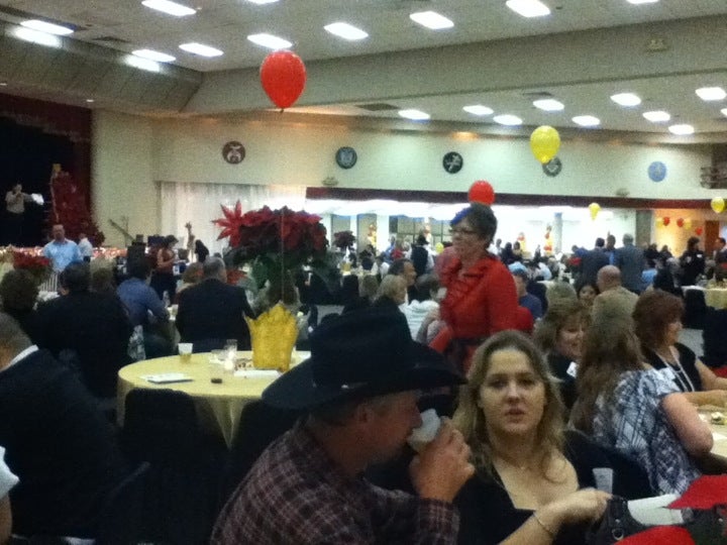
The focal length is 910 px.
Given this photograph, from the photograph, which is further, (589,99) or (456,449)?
(589,99)

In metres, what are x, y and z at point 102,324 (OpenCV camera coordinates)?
(-1.63, 0.33, 5.71)

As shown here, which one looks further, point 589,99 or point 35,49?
point 589,99

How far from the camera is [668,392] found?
10.5ft

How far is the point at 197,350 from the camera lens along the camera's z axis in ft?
19.9

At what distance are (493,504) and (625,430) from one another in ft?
3.36

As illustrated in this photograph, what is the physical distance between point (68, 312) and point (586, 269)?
8.16 metres

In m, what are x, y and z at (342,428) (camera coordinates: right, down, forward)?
(-0.03, 0.26, 1.52)

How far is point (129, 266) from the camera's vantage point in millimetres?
7742

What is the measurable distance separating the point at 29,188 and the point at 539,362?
616 inches

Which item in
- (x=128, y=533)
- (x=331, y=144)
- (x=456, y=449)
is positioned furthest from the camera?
(x=331, y=144)

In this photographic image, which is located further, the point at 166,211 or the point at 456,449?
the point at 166,211

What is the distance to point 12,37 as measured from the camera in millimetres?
12938

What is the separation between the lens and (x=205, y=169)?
62.1 ft

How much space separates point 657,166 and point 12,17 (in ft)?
53.0

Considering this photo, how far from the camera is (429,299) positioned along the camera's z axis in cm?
807

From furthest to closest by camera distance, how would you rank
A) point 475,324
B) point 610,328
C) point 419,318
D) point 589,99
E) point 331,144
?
point 331,144 > point 589,99 > point 419,318 > point 475,324 > point 610,328

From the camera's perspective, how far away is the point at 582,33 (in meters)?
12.9

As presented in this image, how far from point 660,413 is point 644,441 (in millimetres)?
115

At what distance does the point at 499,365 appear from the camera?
2.59m

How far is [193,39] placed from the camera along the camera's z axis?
1363cm

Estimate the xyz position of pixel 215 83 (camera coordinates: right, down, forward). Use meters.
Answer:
(-2.69, -3.44, 16.56)

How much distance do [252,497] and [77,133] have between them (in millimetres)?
16516
